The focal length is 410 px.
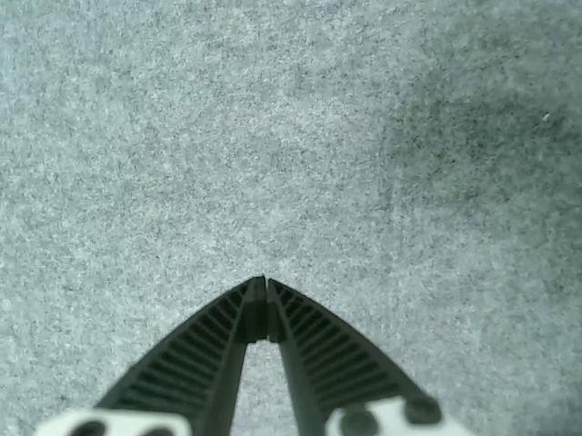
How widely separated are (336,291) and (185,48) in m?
0.17

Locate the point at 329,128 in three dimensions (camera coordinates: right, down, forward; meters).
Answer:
(0.023, -0.052, 0.235)

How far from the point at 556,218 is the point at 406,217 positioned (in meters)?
0.07

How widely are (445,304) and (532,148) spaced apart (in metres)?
0.09

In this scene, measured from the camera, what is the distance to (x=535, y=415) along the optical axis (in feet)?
0.72

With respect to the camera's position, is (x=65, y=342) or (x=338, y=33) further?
(x=65, y=342)

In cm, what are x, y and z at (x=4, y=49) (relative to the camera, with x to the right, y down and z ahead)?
(-19.9, -11.8, 28.4)

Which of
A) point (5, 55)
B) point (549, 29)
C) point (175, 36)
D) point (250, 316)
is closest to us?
point (250, 316)

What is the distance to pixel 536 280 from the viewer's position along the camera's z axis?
217 millimetres

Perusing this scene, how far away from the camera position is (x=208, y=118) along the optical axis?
252 millimetres

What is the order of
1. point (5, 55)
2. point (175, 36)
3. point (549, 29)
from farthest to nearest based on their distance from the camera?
1. point (5, 55)
2. point (175, 36)
3. point (549, 29)

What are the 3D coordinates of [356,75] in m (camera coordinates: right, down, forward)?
(0.037, -0.080, 0.229)

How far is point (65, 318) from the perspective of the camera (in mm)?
291

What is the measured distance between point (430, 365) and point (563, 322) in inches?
2.84

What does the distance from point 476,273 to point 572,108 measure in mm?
96

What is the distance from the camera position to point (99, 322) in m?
0.28

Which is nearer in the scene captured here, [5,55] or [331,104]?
[331,104]

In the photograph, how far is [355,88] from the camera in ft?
0.75

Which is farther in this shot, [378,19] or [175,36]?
[175,36]

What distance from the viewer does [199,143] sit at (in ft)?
0.84

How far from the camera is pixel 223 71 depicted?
0.812 ft

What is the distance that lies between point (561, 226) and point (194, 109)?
215 mm

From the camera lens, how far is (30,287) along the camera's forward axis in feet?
0.97
